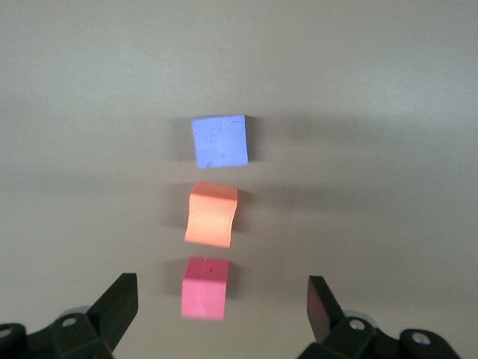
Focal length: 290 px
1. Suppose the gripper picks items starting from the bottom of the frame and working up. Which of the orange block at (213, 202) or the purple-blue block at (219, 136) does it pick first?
The orange block.
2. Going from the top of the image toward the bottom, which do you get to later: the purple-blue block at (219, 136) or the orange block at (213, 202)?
The orange block.
